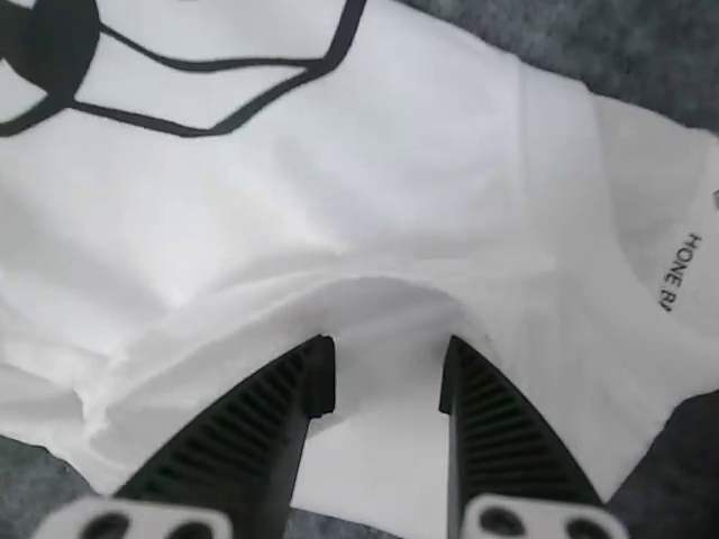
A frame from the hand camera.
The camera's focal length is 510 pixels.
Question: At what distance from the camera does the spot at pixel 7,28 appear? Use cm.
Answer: Its depth is about 13.0 centimetres.

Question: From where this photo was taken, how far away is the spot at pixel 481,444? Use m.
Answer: I'd estimate 0.093 metres.

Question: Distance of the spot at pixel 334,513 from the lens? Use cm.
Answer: That's 14.2 centimetres.

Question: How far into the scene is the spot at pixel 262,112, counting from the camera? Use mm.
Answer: Looks like 133 millimetres.

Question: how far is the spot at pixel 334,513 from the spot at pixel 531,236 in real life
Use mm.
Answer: It's about 93 millimetres.

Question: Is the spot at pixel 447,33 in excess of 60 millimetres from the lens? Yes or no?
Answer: Yes.

